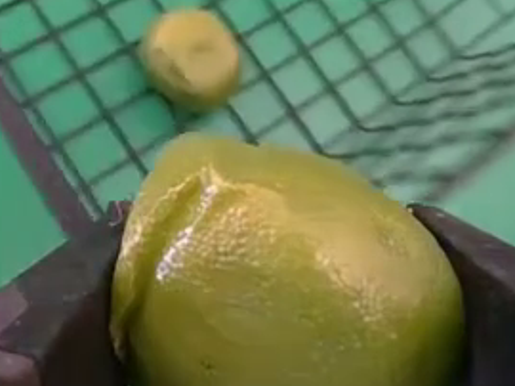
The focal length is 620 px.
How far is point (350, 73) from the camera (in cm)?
34.6
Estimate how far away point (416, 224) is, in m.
0.088
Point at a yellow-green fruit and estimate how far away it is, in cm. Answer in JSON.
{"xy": [285, 323], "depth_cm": 7.5}
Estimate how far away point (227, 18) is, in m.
0.341
